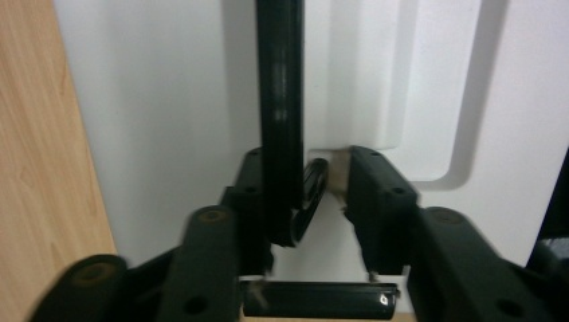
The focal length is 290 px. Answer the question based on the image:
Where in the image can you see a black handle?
(279, 101)

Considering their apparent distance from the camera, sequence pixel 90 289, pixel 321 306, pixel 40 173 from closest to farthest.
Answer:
pixel 90 289, pixel 321 306, pixel 40 173

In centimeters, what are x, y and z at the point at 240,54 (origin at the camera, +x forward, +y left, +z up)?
(9.7, 1.5, 3.6)

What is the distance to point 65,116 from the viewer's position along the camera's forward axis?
0.829 feet

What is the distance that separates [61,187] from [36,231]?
0.209 ft

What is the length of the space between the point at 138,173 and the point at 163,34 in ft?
0.18

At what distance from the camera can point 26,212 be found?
288mm

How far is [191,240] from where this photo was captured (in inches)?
2.53

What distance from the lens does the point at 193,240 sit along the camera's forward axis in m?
0.06

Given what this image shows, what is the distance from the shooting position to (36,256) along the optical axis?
0.31m

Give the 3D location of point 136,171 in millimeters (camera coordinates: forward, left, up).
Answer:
(116, 60, -4)

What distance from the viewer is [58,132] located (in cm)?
25.8

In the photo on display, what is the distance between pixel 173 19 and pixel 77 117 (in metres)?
0.21

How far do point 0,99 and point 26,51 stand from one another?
5.2 centimetres

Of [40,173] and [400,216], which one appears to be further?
[40,173]

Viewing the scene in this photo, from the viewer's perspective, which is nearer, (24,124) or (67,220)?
(24,124)

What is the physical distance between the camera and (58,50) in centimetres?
23.4

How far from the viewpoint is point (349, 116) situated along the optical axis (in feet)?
0.31
